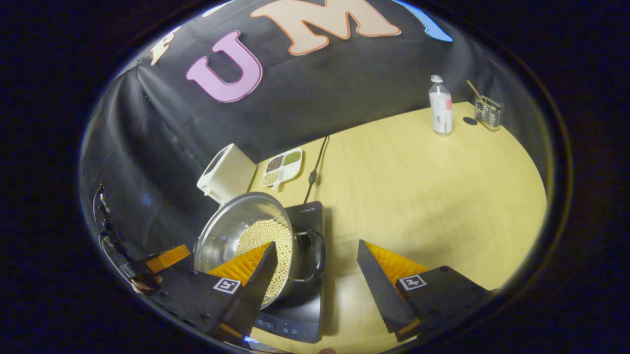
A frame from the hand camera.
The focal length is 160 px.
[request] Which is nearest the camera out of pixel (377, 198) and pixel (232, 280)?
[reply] Of pixel (232, 280) and pixel (377, 198), the one nearer the lens is pixel (232, 280).
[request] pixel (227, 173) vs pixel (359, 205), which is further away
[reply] Of pixel (227, 173) and pixel (359, 205), the one sitting further away is pixel (227, 173).
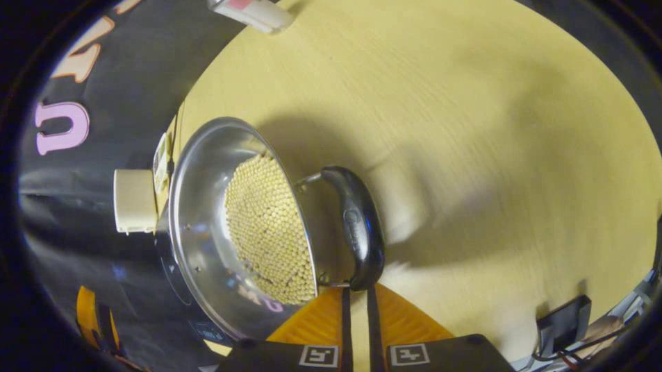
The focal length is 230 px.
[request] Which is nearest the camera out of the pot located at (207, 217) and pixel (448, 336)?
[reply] Of pixel (448, 336) and the pot located at (207, 217), the one nearer the lens is pixel (448, 336).
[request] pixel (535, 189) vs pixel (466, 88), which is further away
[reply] Of pixel (535, 189) and pixel (466, 88), the one sitting further away is pixel (466, 88).
